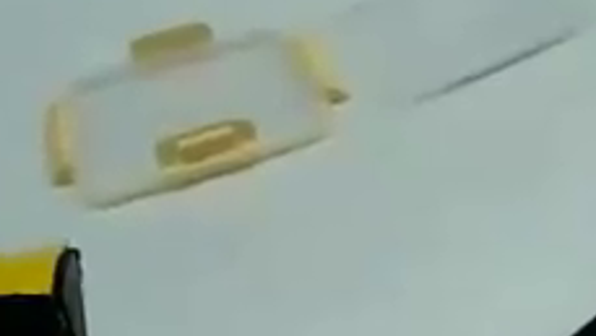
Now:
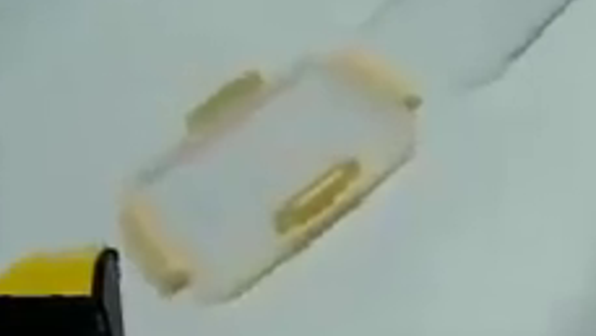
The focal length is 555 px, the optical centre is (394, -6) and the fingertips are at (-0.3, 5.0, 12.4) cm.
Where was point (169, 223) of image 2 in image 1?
[80, 129]
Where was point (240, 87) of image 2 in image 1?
[188, 34]
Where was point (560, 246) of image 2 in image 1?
[427, 266]
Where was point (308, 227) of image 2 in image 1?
[192, 170]
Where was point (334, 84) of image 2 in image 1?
[281, 61]
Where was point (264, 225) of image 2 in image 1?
[148, 153]
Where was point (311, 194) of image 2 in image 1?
[195, 139]
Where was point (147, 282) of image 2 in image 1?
[43, 173]
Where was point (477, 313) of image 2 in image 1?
[313, 299]
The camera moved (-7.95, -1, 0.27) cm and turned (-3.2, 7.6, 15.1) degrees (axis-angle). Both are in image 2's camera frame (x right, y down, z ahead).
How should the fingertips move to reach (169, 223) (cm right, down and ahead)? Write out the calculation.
Match in image 1: (80, 129)
Lens distortion: too large to triangulate
Depth by eye ≈ 29.6 cm
Right of the camera ≈ -13.7 cm
Down from the camera ≈ 13.9 cm
From the fingertips = (right, down, depth) - fingertips = (-13.7, 13.9, 29.6) - (-0.3, 5.0, 12.4) = (-13.4, 8.9, 17.2) cm
Is that point where the fingertips would close? no
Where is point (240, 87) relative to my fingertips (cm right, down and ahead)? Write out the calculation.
Match in image 1: (188, 34)
Lens distortion: small
With the camera's turn undone = (188, 34) rotated by (3.2, -7.6, -15.1) degrees = (116, 70)
Shift in x = 116 - 240 = -124 px
Pixels from centre = 116 - 394 = -278 px
Depth = (focal length · move right - pixels from centre · move ahead) / shift = (555 · (-7.95) - (-278) · 0.27) / (-124) = (-4412.25 - (-75.06)) / (-124) = -4337.19 / (-124) = 35.0 cm
Right of the camera ≈ -10.0 cm
Down from the camera ≈ 6.0 cm
From the fingertips = (right, down, depth) - fingertips = (-10.0, 6.0, 35.0) - (-0.3, 5.0, 12.4) = (-9.7, 1.0, 22.6) cm
Is that point where the fingertips would close? no
